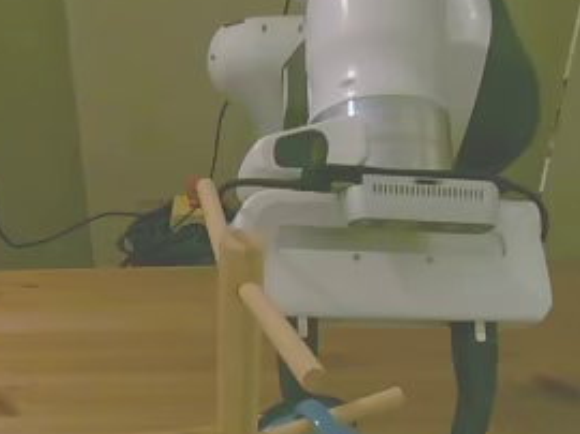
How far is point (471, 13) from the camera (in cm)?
61.2
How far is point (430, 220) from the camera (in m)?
0.50
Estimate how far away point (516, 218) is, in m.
0.51
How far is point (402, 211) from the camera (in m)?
0.50
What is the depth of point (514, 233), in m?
0.51
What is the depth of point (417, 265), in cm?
49.6
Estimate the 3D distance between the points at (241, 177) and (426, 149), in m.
0.11
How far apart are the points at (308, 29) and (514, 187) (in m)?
0.16
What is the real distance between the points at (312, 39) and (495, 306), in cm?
19.8
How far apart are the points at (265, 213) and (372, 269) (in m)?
0.07
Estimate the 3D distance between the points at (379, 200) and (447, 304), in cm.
7.3
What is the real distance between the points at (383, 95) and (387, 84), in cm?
0.7
